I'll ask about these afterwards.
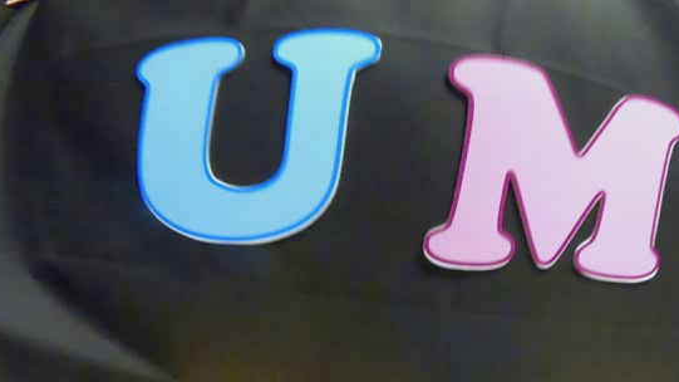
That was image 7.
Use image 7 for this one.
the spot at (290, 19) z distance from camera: 51.6 centimetres
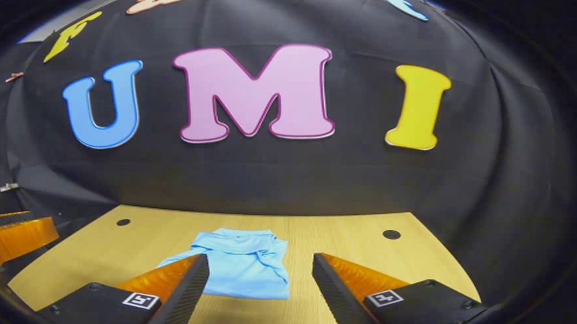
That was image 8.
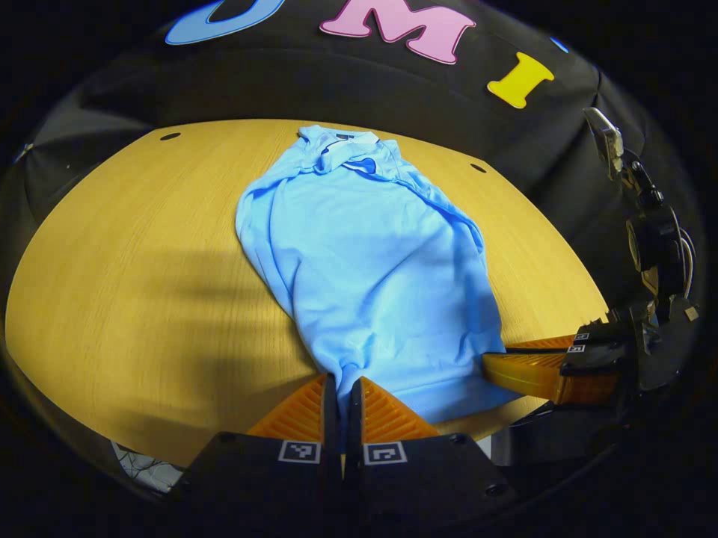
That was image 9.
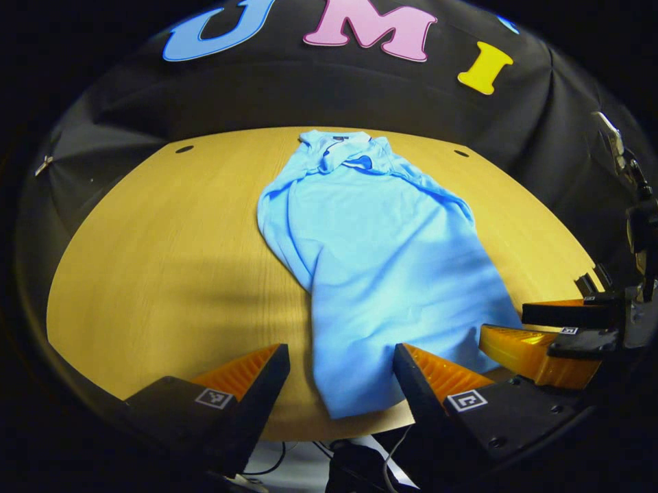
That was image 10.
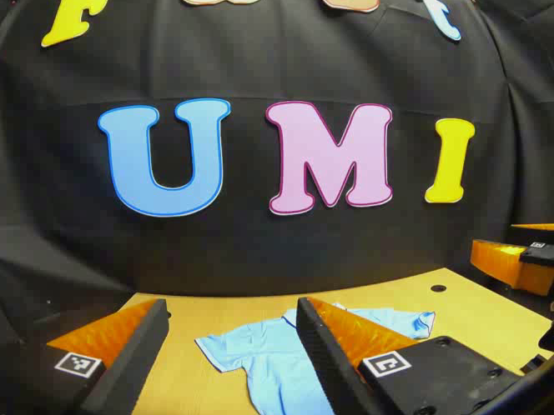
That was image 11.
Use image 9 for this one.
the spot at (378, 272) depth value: 21.2 centimetres
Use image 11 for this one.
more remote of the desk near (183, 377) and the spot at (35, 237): the spot at (35, 237)
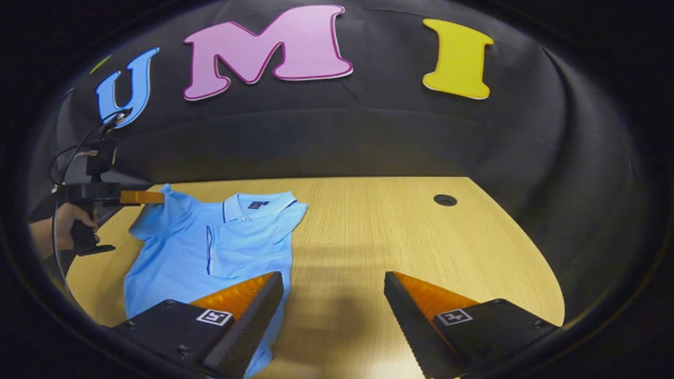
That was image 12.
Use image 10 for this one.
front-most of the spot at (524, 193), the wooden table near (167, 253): the wooden table near (167, 253)
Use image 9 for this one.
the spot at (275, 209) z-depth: 22.7 centimetres
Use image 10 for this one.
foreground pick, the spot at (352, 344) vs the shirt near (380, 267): the spot at (352, 344)
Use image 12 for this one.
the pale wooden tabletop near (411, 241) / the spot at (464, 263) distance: 10.9 centimetres
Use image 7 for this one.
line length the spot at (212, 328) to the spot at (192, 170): 26.6 centimetres
